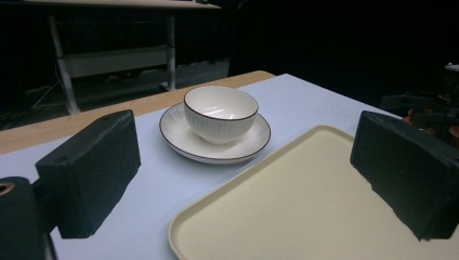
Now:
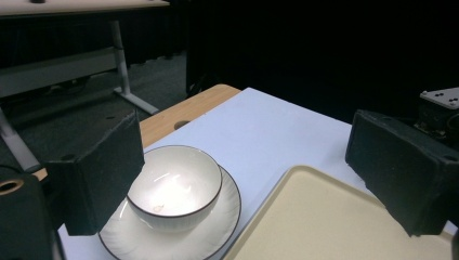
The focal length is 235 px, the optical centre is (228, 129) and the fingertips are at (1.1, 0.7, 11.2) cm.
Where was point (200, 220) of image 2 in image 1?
[238, 132]
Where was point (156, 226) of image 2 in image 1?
[205, 127]
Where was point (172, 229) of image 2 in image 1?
[217, 133]
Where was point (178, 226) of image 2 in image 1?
[221, 131]
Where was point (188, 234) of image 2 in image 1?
[230, 147]
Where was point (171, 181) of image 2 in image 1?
[217, 113]
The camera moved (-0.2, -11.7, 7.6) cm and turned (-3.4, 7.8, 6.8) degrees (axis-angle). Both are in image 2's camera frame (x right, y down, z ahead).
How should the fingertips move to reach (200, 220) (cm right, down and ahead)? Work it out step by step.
Same point in image 1: (238, 132)
Lens distortion: small
Corrected for the turn = (238, 132) rotated by (3.4, -7.8, -6.8) degrees = (205, 119)
Parallax in y = 119 − 220 = -101 px
Pixels from centre = 119 − 129 = -10 px
Depth = (focal length × move down − pixels from centre × move ahead) ÷ parallax = (235 × (-11.7) − (-10) × 7.6) ÷ (-101) = (-2749.5 − (-76)) ÷ (-101) = -2673.5 ÷ (-101) = 26.5 cm
Right of the camera = (x − centre x) × depth ÷ focal length = (200 − 228) × 26.5 ÷ 235 = -3.2 cm
Down from the camera = (y − centre y) × depth ÷ focal length = (220 − 129) × 26.5 ÷ 235 = 10.3 cm
From the fingertips = (right, down, depth) − fingertips = (-3.2, 10.3, 26.5) − (1.1, 0.7, 11.2) = (-4.3, 9.6, 15.3) cm
Between the fingers? no
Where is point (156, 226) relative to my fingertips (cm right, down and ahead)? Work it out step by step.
Same point in image 1: (205, 127)
Lens distortion: small
Corrected for the turn = (205, 127) rotated by (3.4, -7.8, -6.8) degrees = (171, 118)
Parallax in y = 118 − 226 = -108 px
Pixels from centre = 118 − 129 = -11 px
Depth = (focal length × move down − pixels from centre × move ahead) ÷ parallax = (235 × (-11.7) − (-11) × 7.6) ÷ (-108) = (-2749.5 − (-83.6)) ÷ (-108) = -2665.9 ÷ (-108) = 24.7 cm
Right of the camera = (x − centre x) × depth ÷ focal length = (156 − 228) × 24.7 ÷ 235 = -7.6 cm
Down from the camera = (y − centre y) × depth ÷ focal length = (226 − 129) × 24.7 ÷ 235 = 10.2 cm
From the fingertips = (right, down, depth) − fingertips = (-7.6, 10.2, 24.7) − (1.1, 0.7, 11.2) = (-8.7, 9.5, 13.5) cm
Between the fingers? no
